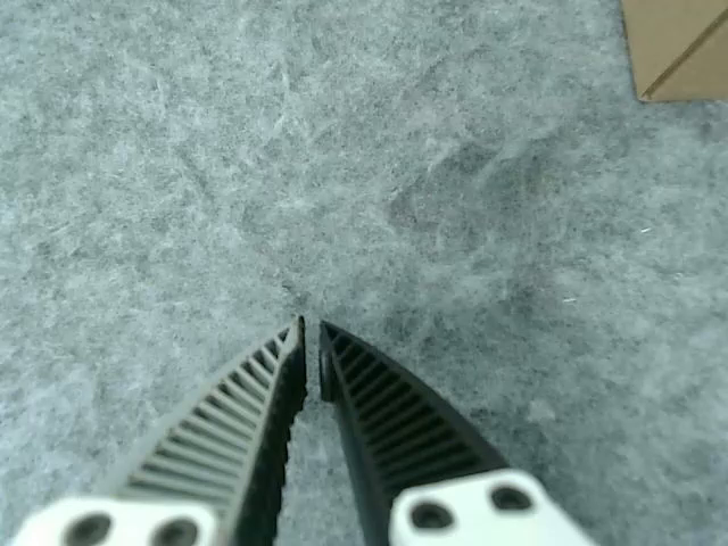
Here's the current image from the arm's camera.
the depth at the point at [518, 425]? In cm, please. Estimated at 15.9 centimetres.
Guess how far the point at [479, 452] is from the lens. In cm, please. Roughly 8.7 centimetres.
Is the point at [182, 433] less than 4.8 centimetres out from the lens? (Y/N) N
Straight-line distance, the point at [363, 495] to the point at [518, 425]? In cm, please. It's about 8.5 centimetres.
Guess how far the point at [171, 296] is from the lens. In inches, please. Roughly 6.7 inches from the viewpoint.
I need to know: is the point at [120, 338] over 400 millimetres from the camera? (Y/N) N
